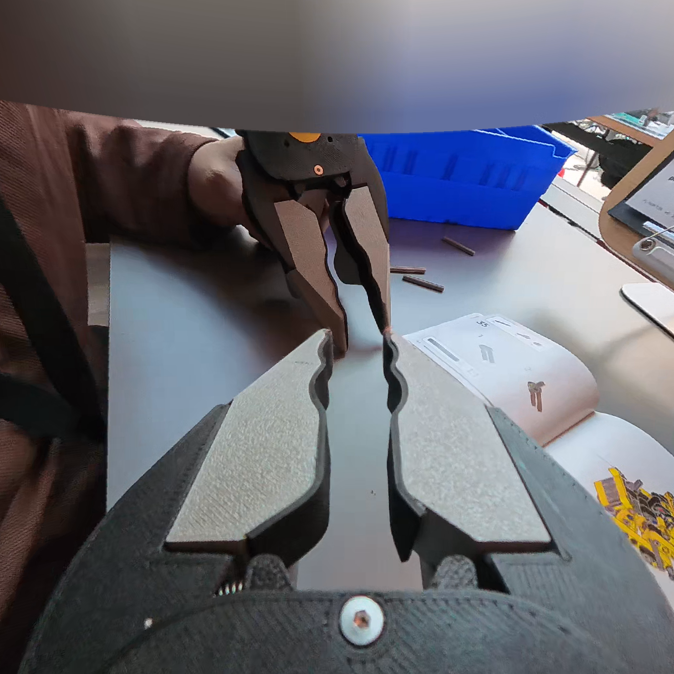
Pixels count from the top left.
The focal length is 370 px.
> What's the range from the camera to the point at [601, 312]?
Looks like 36.5 centimeters.
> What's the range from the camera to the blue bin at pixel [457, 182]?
Looks like 41.1 centimeters.
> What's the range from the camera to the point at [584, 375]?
Looks like 24.8 centimeters.
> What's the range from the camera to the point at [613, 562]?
Looks like 5.5 centimeters.
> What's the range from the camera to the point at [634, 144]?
Looks like 168.2 centimeters.
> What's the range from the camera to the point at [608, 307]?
Looks like 37.6 centimeters.
